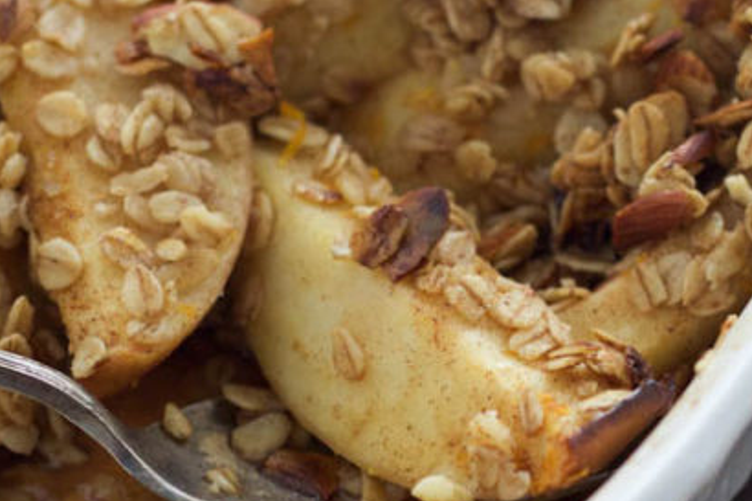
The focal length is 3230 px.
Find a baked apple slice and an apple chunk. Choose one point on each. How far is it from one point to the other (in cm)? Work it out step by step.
Baked apple slice: pixel (420, 340), depth ≈ 38.3 cm
Apple chunk: pixel (118, 131), depth ≈ 39.5 cm
Gap in the image plane ≈ 4.6 cm
Depth gap = 39.5 - 38.3 = 1.2 cm
Total distance = sqrt(gap in the image plane^2 + depth gap^2) = sqrt(4.6^2 + 1.2^2) = 4.8 cm
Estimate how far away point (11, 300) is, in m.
0.399
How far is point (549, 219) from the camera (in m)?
0.412
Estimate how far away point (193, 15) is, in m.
0.399
